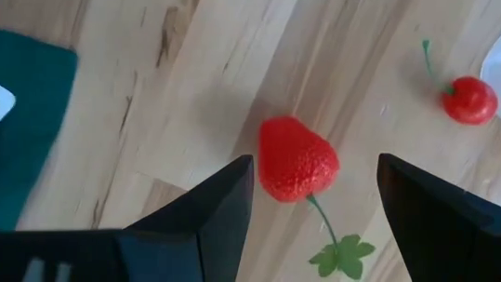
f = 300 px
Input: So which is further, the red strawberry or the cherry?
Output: cherry
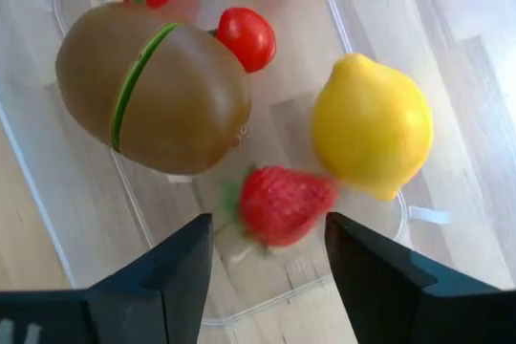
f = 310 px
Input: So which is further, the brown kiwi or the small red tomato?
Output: small red tomato
